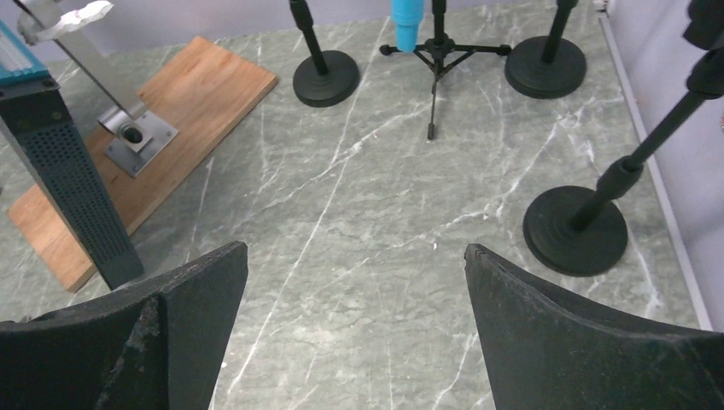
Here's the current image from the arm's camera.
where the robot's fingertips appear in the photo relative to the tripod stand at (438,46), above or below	below
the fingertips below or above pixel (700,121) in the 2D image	below
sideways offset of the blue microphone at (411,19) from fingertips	4.5cm right
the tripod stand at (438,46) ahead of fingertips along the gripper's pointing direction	40.4cm
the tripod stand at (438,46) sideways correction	9.9cm right
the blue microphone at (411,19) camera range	35.3cm
